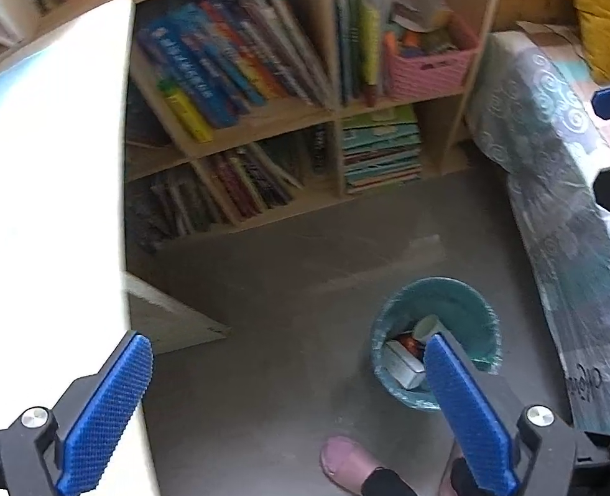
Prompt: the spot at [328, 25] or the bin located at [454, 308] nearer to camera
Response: the spot at [328, 25]

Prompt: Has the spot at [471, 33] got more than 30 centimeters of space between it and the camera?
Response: yes

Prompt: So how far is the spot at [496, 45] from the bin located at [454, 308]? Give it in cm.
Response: 56.5 centimeters

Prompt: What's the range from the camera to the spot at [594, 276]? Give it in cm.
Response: 56.3 centimeters

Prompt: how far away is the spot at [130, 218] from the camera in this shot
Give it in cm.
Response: 83.1 centimeters

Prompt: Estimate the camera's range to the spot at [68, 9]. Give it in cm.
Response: 36.8 centimeters

